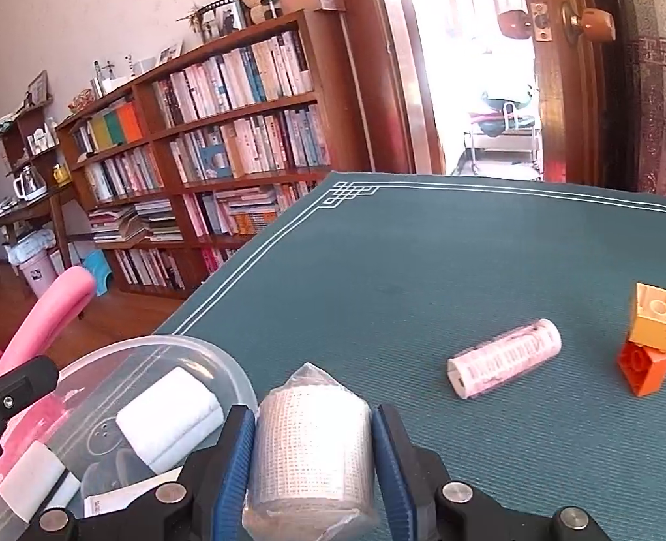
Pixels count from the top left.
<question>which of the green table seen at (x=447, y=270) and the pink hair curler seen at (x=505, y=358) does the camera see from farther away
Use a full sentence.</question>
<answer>From the camera's viewpoint, the farther of the green table seen at (x=447, y=270) and the pink hair curler seen at (x=505, y=358) is the green table.</answer>
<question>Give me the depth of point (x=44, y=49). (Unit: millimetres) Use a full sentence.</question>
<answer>Relative to the camera, point (x=44, y=49) sits at a depth of 1737 mm.</answer>
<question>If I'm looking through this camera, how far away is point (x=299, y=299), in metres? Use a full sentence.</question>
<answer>Point (x=299, y=299) sits 0.340 m from the camera.</answer>
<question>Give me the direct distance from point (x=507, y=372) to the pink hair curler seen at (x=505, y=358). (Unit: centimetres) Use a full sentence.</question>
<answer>The Euclidean distance from point (x=507, y=372) to the pink hair curler seen at (x=505, y=358) measures 0.8 cm.</answer>
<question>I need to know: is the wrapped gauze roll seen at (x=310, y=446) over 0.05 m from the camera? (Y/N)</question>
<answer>Y</answer>
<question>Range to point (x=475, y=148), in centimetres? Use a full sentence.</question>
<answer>The distance from the camera to point (x=475, y=148) is 296.5 cm.</answer>
